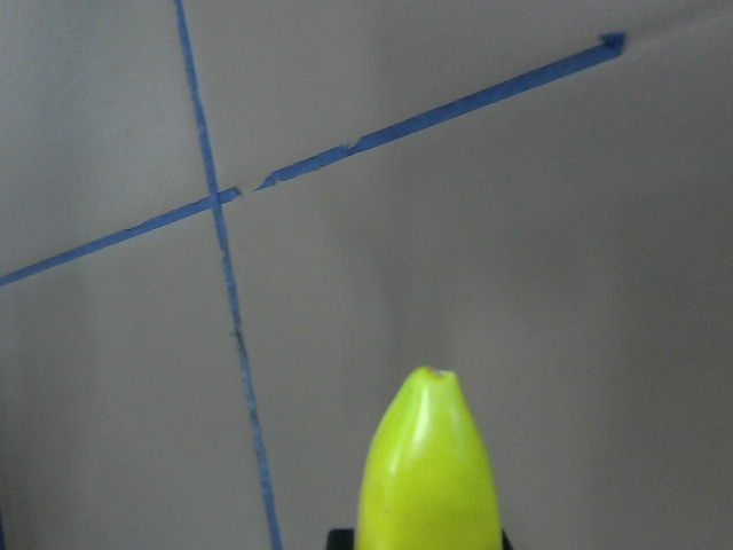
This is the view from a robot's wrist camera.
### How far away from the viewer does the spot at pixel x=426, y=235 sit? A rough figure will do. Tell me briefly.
0.35 m from the camera.

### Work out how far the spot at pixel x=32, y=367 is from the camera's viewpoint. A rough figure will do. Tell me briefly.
About 0.56 m from the camera.

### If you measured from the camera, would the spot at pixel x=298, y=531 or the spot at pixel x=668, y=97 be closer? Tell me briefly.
The spot at pixel x=668, y=97 is in front.

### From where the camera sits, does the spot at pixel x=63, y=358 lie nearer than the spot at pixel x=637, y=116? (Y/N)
N

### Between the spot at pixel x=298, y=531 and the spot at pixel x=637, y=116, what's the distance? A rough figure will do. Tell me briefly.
That's roughly 0.36 m.

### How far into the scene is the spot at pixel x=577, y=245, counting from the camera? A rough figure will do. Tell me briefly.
That's 0.30 m.

